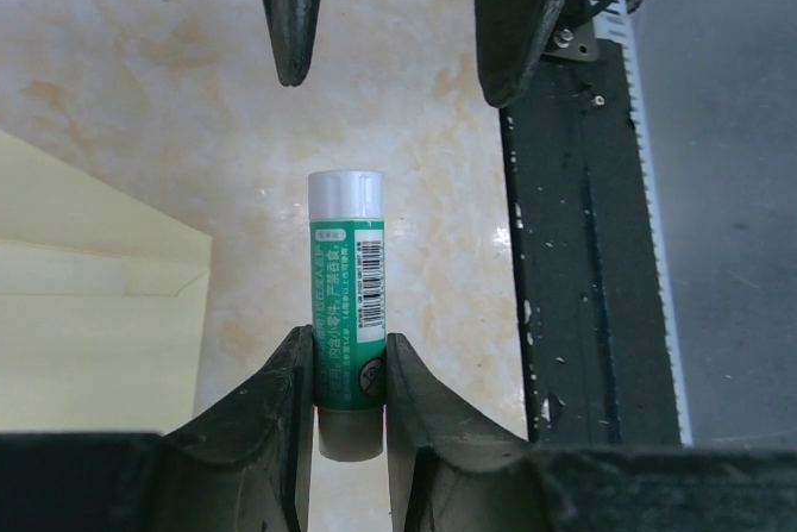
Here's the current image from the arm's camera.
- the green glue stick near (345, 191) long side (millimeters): 73
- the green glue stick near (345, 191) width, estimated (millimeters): 18
